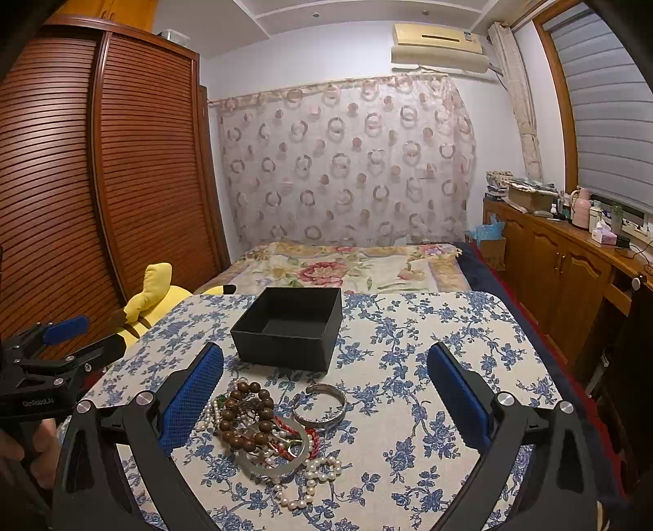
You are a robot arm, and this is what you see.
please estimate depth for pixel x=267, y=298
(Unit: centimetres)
roughly 41.9 cm

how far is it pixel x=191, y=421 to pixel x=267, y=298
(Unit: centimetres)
roughly 34.6 cm

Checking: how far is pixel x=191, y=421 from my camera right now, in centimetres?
roughly 7.6 cm

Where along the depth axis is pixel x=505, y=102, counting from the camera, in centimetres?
roughly 144.6 cm

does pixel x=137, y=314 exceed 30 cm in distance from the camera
yes

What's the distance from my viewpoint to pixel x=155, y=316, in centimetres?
roughly 64.7 cm

